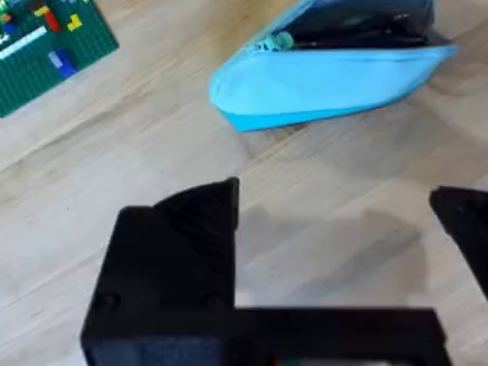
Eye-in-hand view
the bag longest dimension: 23cm.
the bag - width: 12cm.
